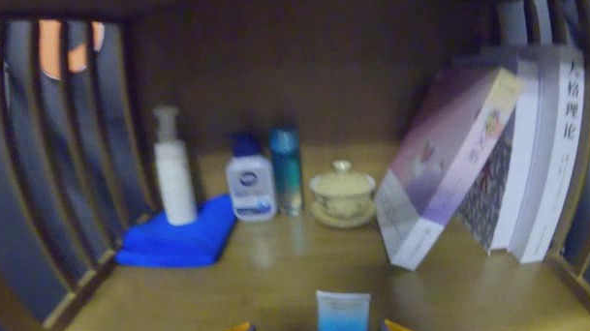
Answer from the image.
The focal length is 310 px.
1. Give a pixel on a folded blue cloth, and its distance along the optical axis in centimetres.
x=179, y=240, 34 centimetres
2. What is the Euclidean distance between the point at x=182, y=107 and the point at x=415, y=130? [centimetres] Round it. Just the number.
33
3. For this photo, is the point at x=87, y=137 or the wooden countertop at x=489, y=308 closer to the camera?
wooden countertop at x=489, y=308
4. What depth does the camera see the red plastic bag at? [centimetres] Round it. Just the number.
red plastic bag not found
